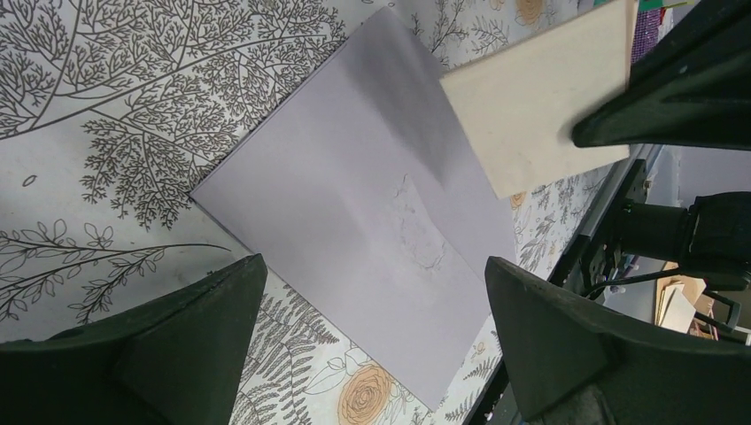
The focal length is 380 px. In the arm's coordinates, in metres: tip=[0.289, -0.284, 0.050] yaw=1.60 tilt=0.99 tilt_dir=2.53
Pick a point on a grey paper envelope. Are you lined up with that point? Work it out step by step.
Grey paper envelope: at (351, 194)
Going straight down, the gripper lands at: (317, 248)
Error right in the picture: about 0.019 m
Error up in the picture: about 0.023 m
Picture right, in the arm's axes = (cos(yaw), sin(yaw)) = (cos(1.60), sin(1.60)) = (-0.029, 1.000)
Picture up, in the arm's axes = (-sin(yaw), cos(yaw)) = (-1.000, -0.029)
Move = error right * picture right + error up * picture up = 0.019 * (-0.029, 1.000) + 0.023 * (-1.000, -0.029) = (-0.024, 0.018) m
Target = tip + move = (0.289, -0.284) + (-0.024, 0.018) = (0.265, -0.266) m
Distance to move = sqrt((-0.024)^2 + 0.018^2) = 0.030 m
Lined up (within 0.02 m)? 0.030 >= 0.02, so no
